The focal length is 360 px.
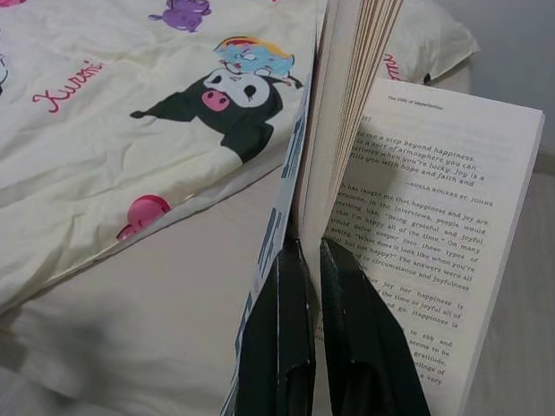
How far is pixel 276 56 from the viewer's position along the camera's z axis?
0.606 meters

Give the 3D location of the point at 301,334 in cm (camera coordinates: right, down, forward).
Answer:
(0.5, 2.4, 7.1)

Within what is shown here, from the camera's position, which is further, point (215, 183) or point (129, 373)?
point (215, 183)

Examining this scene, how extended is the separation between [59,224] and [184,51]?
35.7 cm

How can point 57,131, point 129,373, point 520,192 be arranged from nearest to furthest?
point 520,192
point 129,373
point 57,131

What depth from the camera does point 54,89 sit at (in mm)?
512

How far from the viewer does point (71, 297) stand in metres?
0.407

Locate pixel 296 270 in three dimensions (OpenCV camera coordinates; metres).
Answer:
(0.004, 0.015, 0.086)

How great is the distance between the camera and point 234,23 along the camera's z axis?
0.678 meters

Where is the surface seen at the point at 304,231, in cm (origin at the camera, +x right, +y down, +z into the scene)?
(0.7, 0.6, 9.8)

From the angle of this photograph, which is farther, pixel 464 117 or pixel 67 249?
pixel 67 249

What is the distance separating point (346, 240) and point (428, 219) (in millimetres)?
37

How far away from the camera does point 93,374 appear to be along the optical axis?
406mm

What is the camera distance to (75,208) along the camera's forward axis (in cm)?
41.6

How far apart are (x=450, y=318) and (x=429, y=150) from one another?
0.242ft

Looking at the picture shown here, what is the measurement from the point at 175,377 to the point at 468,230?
32.8cm

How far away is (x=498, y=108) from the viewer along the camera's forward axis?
0.556 feet

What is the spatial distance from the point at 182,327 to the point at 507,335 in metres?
0.741

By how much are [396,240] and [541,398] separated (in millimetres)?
812

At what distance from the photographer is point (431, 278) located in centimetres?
15.4

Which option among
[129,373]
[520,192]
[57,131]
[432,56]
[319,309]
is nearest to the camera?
[319,309]

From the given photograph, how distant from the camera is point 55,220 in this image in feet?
1.334

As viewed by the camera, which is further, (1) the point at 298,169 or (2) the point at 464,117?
(2) the point at 464,117
